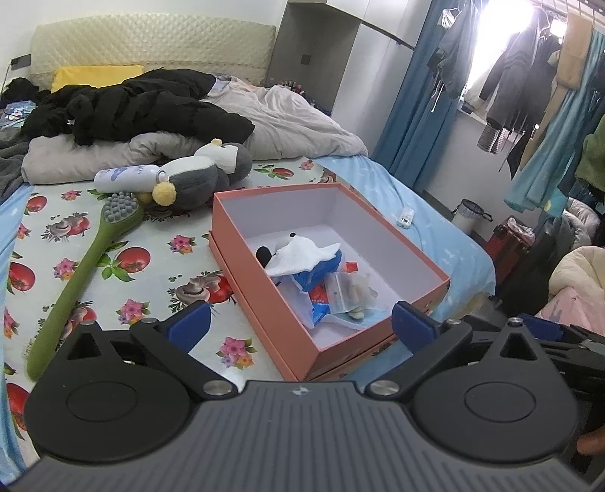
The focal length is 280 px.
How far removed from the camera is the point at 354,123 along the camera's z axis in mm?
2319

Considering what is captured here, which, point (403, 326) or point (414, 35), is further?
point (414, 35)

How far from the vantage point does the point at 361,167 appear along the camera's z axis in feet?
3.723

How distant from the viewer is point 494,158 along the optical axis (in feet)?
6.270

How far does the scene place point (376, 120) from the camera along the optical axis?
2.441 metres

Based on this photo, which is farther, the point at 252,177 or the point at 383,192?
the point at 383,192

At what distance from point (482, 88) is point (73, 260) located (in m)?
2.086

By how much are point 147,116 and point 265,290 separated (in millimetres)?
654

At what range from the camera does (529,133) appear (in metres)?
1.083

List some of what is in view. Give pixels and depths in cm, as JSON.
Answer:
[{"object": "orange box", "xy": [261, 314], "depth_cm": 39.5}, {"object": "white bottle", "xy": [129, 176], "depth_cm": 52.0}, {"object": "black jacket", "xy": [144, 110], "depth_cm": 67.2}, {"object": "green long-handled brush", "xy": [76, 280], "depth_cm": 36.2}]

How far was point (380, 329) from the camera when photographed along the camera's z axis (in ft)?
1.200

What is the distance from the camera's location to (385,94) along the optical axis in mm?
2272

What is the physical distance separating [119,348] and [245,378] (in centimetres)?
32.6

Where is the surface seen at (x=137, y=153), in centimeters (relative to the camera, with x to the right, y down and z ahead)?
(-44.9, -23.3, 65.6)

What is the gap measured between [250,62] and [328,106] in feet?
2.383

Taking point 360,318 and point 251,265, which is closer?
point 251,265

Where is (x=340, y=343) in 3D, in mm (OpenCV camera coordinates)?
(44, 119, 305)

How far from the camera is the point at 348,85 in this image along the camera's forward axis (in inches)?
78.90
